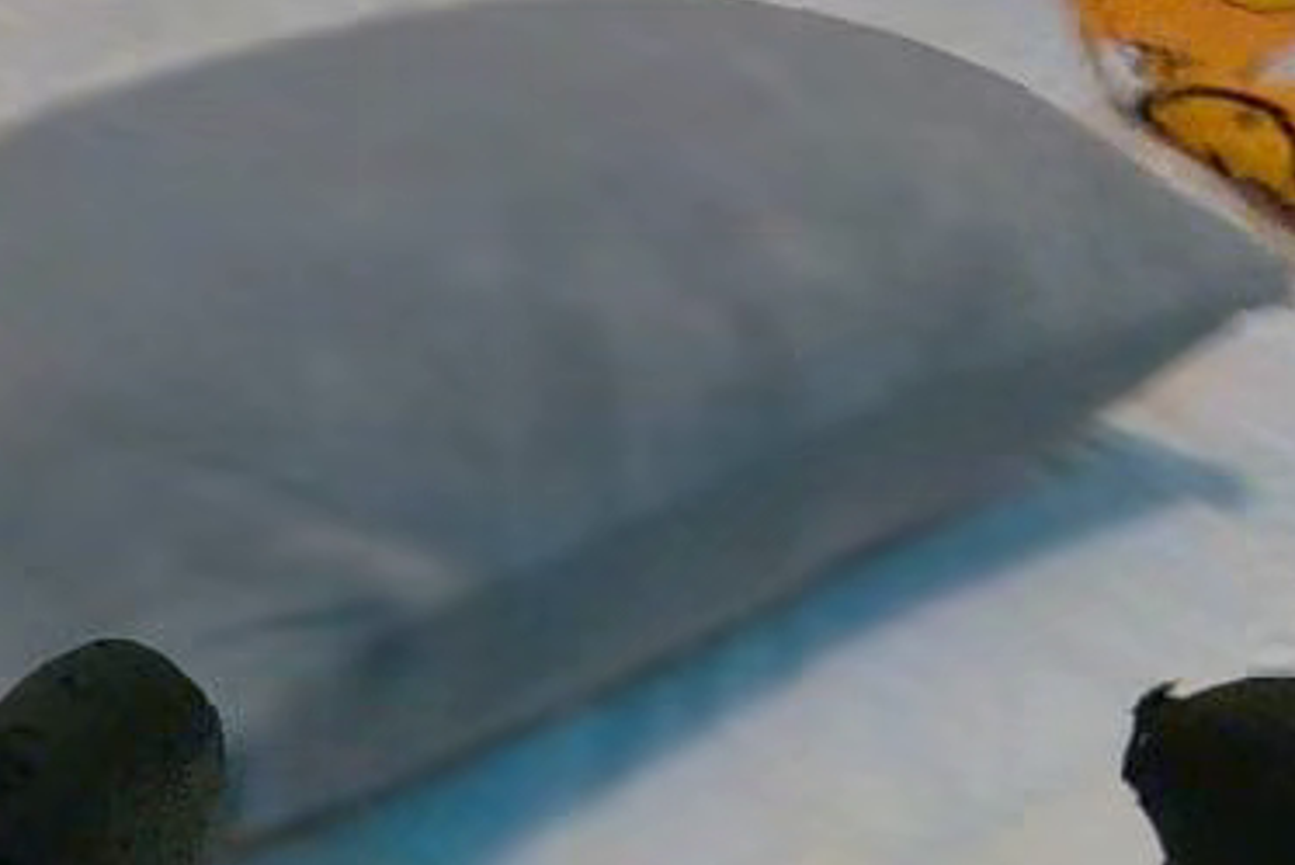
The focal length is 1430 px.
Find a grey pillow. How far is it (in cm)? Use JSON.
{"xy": [473, 310], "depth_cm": 28.2}
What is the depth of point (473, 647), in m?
0.293
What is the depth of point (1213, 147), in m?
0.690
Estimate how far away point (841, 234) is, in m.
0.334
